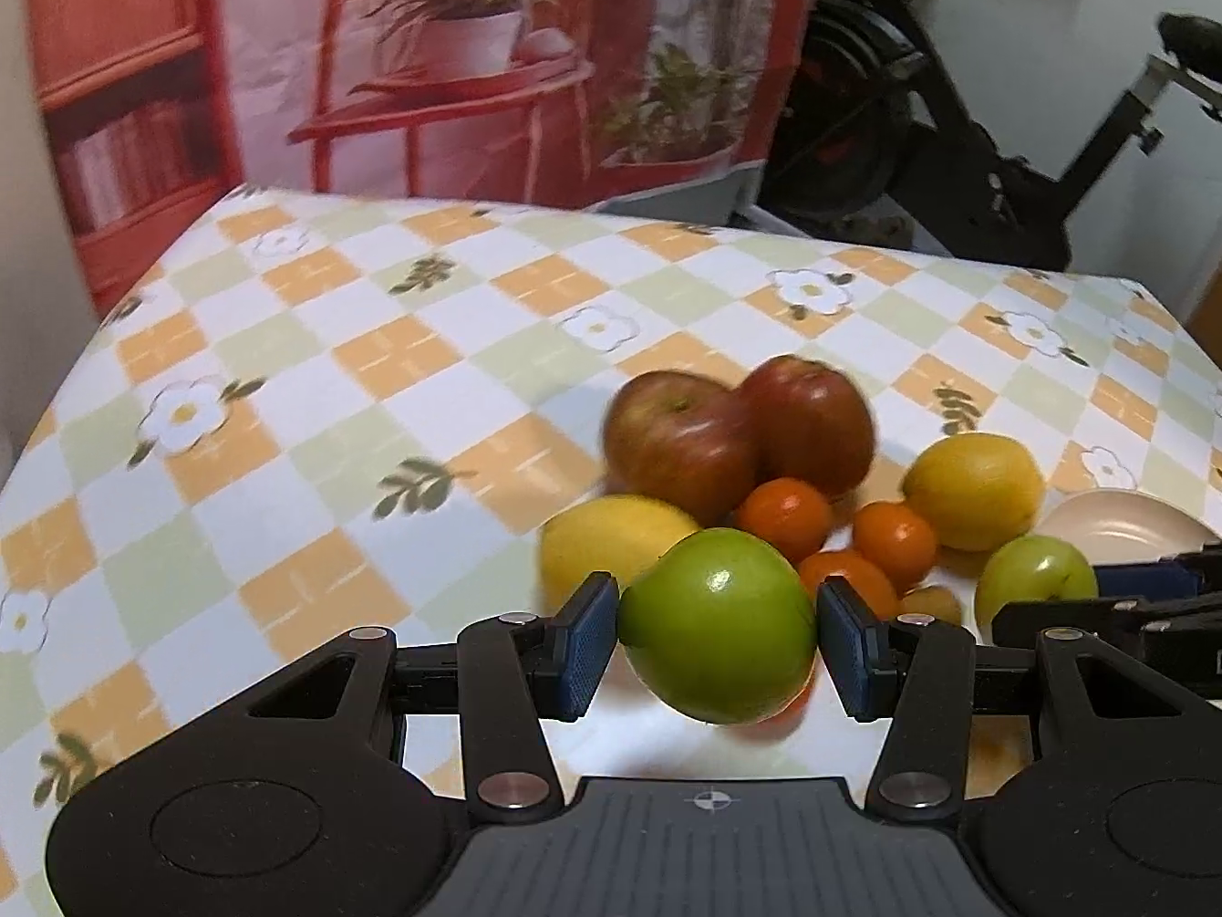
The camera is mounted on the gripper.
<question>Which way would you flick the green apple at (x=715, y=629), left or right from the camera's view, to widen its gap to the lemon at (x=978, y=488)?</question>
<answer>left</answer>
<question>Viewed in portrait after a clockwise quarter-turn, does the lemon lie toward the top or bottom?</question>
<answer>bottom</answer>
